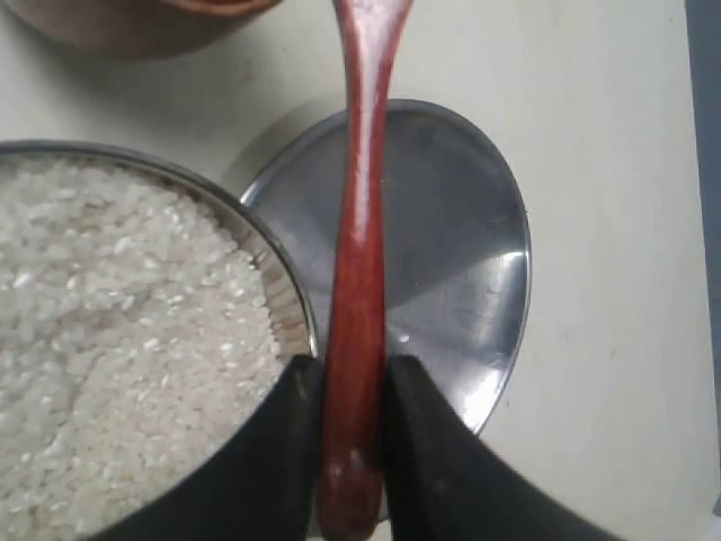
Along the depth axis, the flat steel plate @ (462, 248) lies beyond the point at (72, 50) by 12.2 cm.
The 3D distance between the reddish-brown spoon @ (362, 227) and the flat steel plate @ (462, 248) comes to 19.0 cm.
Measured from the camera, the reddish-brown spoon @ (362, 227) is 10.7 cm away.
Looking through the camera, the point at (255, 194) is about 19.8 cm away.
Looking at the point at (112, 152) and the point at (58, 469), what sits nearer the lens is the point at (112, 152).
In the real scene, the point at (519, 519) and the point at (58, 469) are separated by 12.4 cm, point to point.
